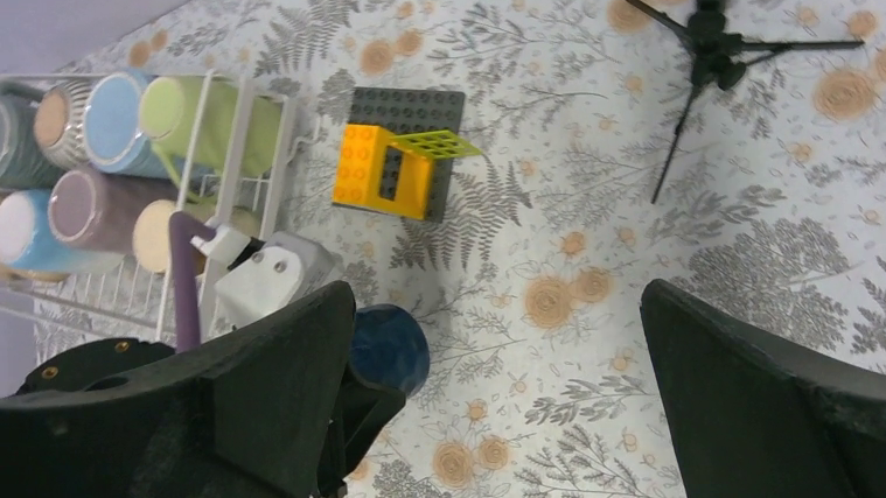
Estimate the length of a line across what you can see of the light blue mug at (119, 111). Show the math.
Actual size ≈ 9.8 cm
Edge pixels: (114, 74), (128, 174)
Apparent size = √((128 - 114)² + (174 - 74)²) = 101 px
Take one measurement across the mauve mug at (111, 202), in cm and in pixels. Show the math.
Actual size ≈ 7.4 cm
Edge pixels: (102, 250), (117, 176)
Apparent size = √((117 - 102)² + (250 - 176)²) = 76 px
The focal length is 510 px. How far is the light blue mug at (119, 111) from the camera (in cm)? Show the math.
Depth = focal length × actual size / apparent size = 510 × 9.8 / 101 = 49.5 cm
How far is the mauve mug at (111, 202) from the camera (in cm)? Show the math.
Depth = focal length × actual size / apparent size = 510 × 7.4 / 76 = 49.7 cm
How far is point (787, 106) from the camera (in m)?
0.39
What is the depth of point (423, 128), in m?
0.49
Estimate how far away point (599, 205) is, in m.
0.43
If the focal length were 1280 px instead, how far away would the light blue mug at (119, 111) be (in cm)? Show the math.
Depth = focal length × actual size / apparent size = 1280 × 9.8 / 101 = 124.2 cm
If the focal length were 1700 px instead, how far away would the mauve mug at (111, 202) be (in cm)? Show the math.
Depth = focal length × actual size / apparent size = 1700 × 7.4 / 76 = 165.5 cm
